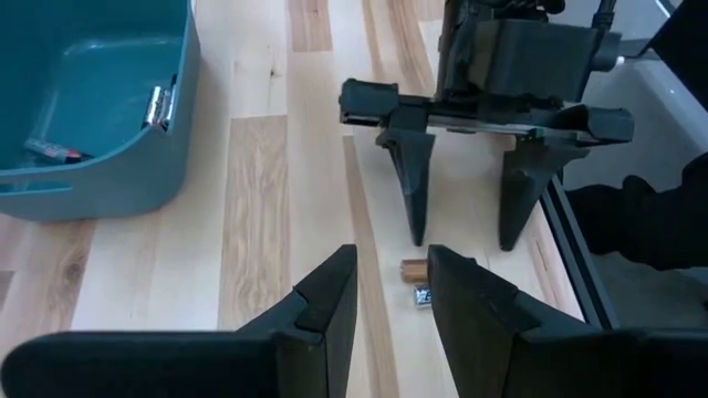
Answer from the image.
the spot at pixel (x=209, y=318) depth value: 22.3 cm
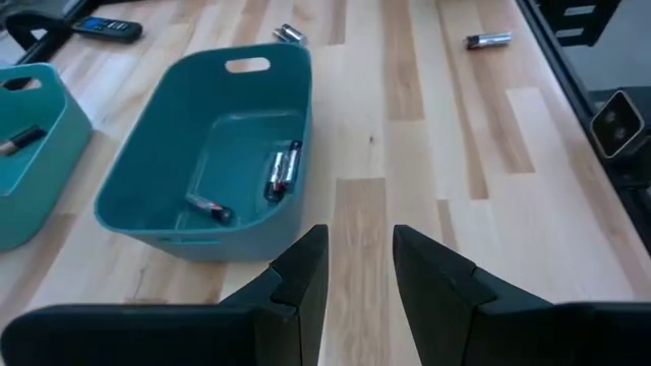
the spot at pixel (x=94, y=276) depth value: 29.2 cm
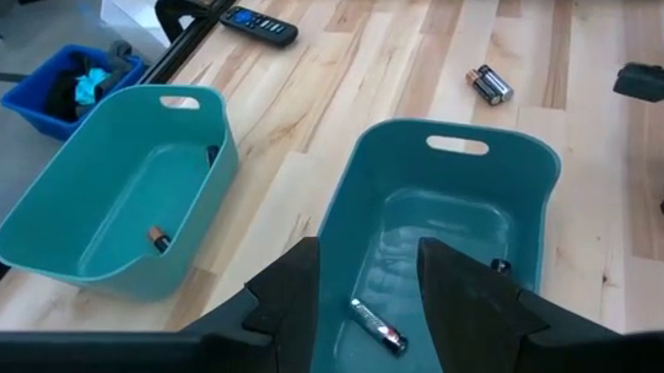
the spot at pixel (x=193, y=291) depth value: 34.9 cm
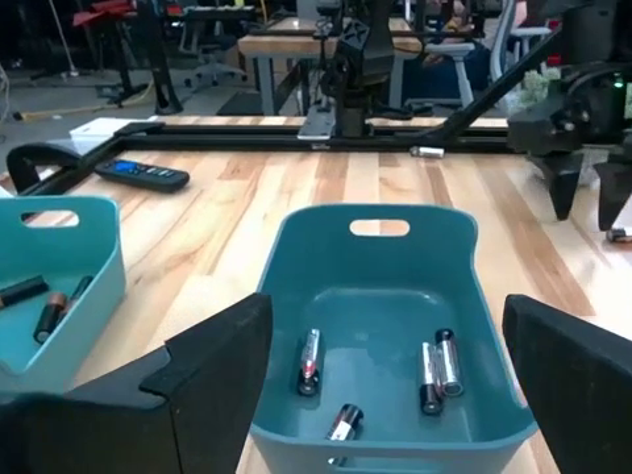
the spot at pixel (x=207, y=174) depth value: 61.0 cm
